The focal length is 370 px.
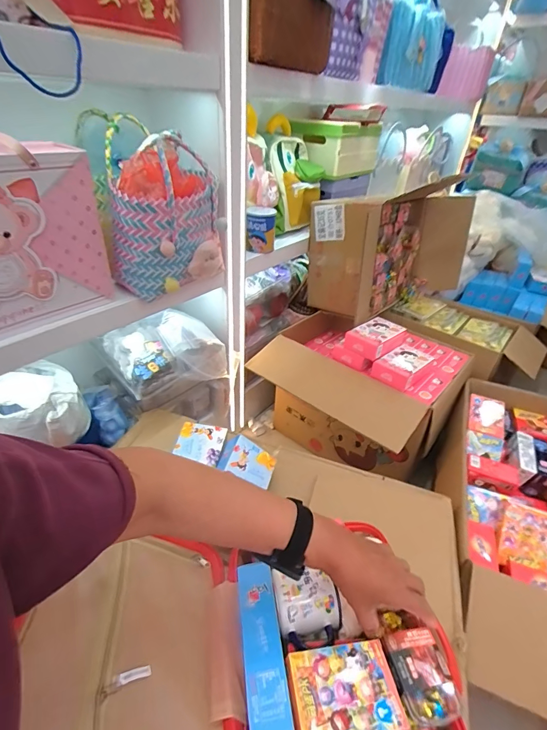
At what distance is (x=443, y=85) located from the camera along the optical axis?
1.665m

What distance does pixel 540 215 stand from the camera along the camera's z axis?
1.351 m

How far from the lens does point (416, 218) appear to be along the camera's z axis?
1.227 metres

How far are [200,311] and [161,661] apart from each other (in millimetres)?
686

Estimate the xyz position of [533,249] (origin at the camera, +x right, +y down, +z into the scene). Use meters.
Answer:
(0.969, -0.431, 1.372)

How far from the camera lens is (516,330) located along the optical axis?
1165 mm

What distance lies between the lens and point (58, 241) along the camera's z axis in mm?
589

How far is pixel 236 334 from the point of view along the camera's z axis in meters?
1.030

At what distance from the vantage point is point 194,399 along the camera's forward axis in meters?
1.033

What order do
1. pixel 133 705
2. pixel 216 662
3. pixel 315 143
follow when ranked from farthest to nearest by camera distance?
pixel 315 143
pixel 216 662
pixel 133 705

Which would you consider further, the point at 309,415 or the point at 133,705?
the point at 309,415

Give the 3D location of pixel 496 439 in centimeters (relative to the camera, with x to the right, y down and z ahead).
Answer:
(52.9, 17.6, 87.6)

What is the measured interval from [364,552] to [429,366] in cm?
65.4

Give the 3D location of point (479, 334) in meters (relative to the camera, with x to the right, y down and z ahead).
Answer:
(0.653, -0.097, 1.168)

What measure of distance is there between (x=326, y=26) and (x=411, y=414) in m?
0.840

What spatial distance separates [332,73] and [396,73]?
0.483 metres

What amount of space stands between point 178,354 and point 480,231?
1145 mm

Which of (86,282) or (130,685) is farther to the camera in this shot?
(86,282)

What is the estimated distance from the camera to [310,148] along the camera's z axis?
113.8cm

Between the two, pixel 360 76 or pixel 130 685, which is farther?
pixel 360 76

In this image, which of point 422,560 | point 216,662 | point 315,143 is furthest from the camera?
point 315,143

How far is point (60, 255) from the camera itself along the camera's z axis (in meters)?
0.604

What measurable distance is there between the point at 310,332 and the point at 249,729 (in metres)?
0.976
